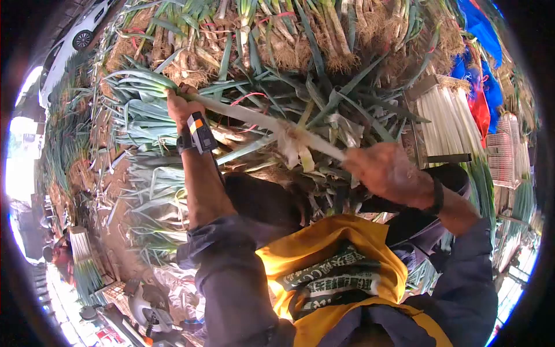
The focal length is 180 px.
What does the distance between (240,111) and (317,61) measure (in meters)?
0.501

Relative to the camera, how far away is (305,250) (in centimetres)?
36.7

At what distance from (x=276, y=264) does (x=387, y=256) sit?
0.261 m

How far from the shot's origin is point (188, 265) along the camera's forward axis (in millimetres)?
216

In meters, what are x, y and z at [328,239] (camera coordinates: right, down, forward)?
(0.115, 0.155, 0.380)

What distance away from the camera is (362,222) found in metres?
0.414

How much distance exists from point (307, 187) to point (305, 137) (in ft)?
1.575

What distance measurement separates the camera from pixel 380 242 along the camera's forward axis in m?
0.343

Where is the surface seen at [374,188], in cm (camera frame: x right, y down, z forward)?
(14.5, 2.5, 24.1)

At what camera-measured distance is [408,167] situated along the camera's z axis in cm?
22.0

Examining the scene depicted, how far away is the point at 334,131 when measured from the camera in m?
0.566

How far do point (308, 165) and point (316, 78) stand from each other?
435 mm

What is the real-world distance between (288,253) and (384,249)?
8.81 inches

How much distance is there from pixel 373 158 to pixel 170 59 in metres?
0.740

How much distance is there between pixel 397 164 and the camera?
21.3 centimetres

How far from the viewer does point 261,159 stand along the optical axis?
707 mm

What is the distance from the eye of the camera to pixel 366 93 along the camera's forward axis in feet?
2.394

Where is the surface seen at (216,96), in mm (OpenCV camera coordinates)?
(-264, -321, 680)
